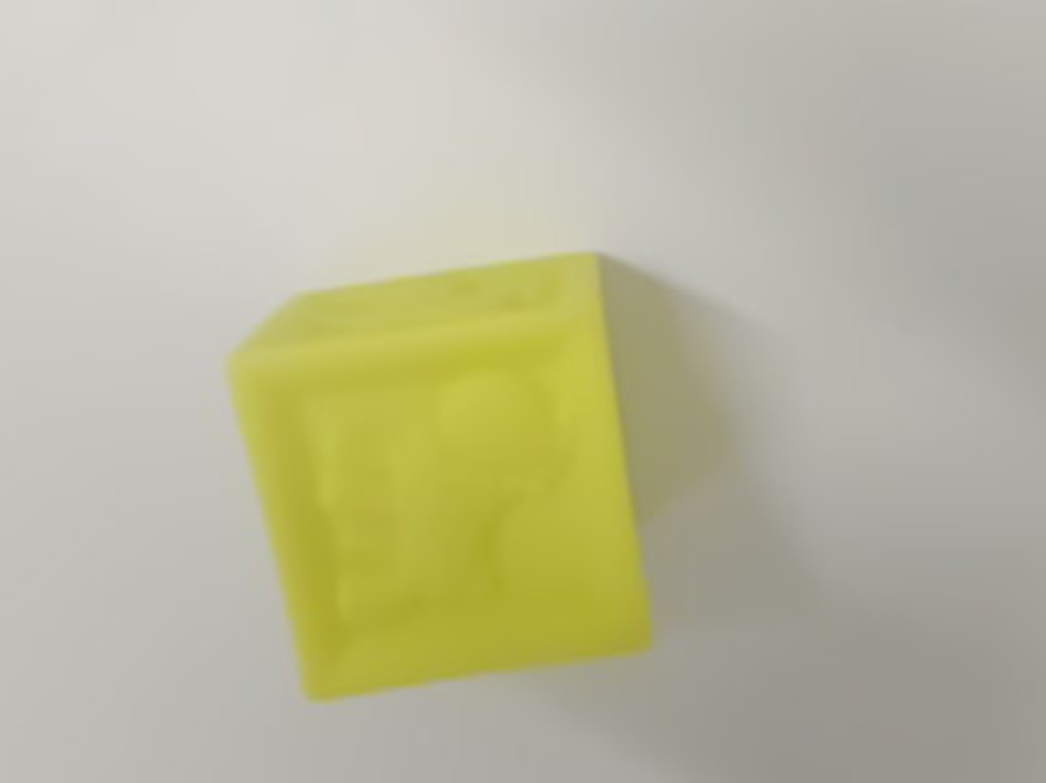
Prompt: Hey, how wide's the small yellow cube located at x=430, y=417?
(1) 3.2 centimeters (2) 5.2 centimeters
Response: (2)

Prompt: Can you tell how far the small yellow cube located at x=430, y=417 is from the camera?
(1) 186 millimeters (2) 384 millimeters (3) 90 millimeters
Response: (1)

